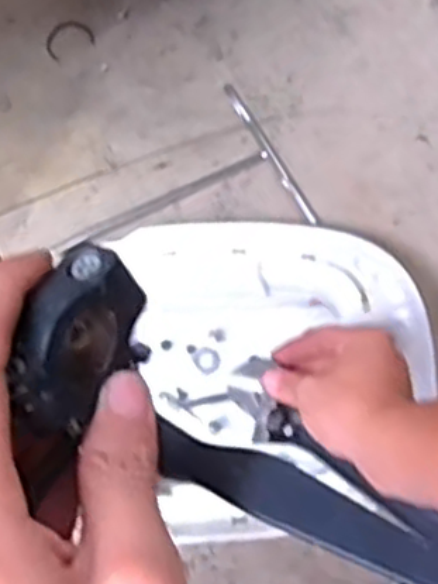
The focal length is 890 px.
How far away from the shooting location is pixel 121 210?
85.1 cm

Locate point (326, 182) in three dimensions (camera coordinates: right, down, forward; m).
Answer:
(0.104, -0.106, 0.846)

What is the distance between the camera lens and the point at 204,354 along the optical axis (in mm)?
797

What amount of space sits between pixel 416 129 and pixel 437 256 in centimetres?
13.2

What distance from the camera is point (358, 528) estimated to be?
0.257 m

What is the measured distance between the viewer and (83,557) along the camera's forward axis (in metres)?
0.232

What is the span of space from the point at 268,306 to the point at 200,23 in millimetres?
321

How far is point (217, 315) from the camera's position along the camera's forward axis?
0.805 meters

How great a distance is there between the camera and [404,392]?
1.764 ft

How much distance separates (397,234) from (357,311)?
0.097m

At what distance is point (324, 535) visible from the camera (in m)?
0.257

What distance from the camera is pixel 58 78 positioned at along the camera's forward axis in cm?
90.7

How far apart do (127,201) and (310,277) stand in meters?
0.193

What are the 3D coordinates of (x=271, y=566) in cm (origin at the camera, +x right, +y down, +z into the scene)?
(4.4, 22.0, 74.0)

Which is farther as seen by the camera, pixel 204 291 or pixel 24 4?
pixel 24 4

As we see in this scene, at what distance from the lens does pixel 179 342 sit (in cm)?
80.0

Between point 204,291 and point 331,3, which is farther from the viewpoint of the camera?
point 331,3

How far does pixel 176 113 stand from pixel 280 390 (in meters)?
0.392

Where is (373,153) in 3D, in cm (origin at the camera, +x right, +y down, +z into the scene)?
(15.1, -13.6, 85.0)

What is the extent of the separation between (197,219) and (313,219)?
109 mm
